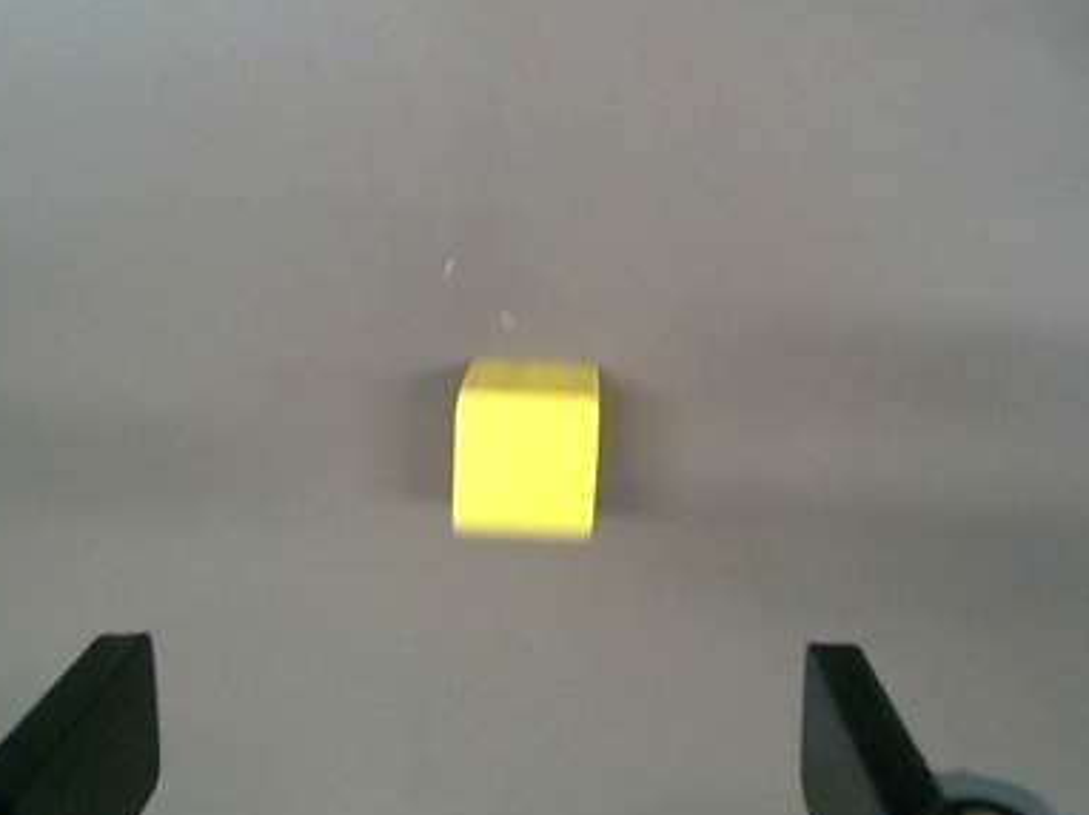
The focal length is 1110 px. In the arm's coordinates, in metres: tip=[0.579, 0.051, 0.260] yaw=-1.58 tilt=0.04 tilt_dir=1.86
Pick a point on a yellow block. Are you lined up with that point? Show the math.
Yellow block: pixel (528, 414)
Spot straight below the gripper: (554, 336)
Gap right in the image ~ -0.007 m
Gap up in the image ~ -0.017 m
Image right, in the arm's axes = (cos(yaw), sin(yaw)) = (cos(-1.58), sin(-1.58)) = (-0.009, -1.000)
Image up, in the arm's axes = (-sin(yaw), cos(yaw)) = (1.000, -0.009)
Move = gap right * image right + gap up * image up = -0.007 * (-0.009, -1.000) + (-0.017) * (1.000, -0.009) = (-0.017, 0.007) m
Target = tip + move = (0.579, 0.051) + (-0.017, 0.007) = (0.562, 0.058) m
Distance to move = sqrt((-0.017)**2 + 0.007**2) = 0.018 m
Lined up (within 0.02 m)? 0.018 < 0.02, so yes
